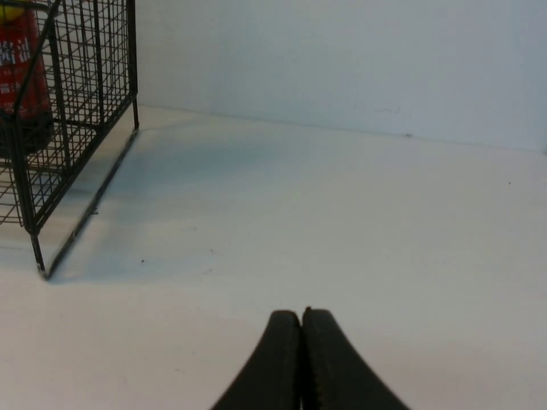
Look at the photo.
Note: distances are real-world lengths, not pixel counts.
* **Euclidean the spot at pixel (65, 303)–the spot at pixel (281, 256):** 14.7 cm
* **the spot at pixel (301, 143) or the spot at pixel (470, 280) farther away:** the spot at pixel (301, 143)
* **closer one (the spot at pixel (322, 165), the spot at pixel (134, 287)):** the spot at pixel (134, 287)
